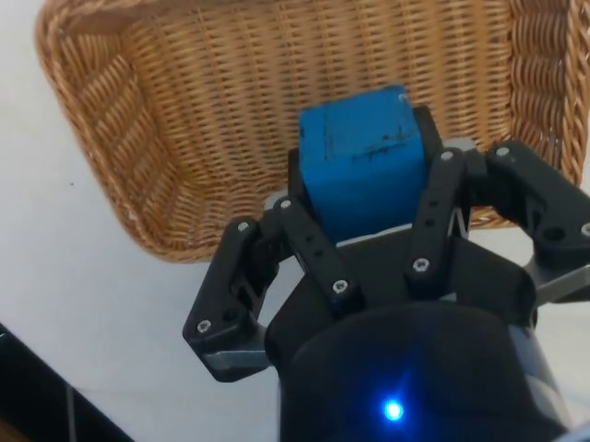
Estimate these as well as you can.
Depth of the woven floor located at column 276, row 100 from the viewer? About 37.6 cm.
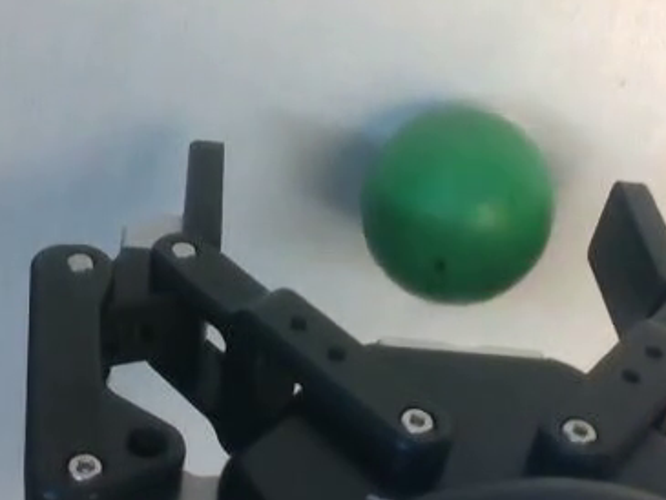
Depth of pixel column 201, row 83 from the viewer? About 26.3 cm.
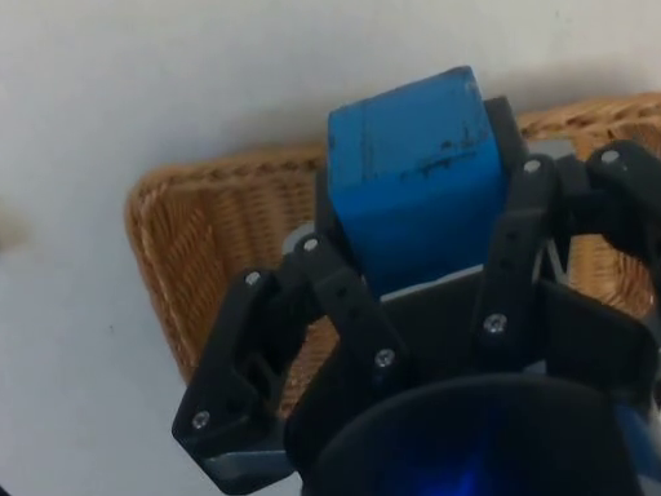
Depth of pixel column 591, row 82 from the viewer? About 42.1 cm.
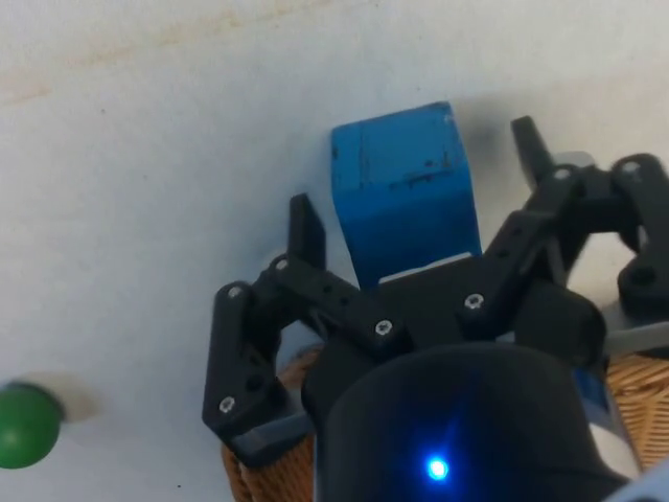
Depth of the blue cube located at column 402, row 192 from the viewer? About 21.6 cm.
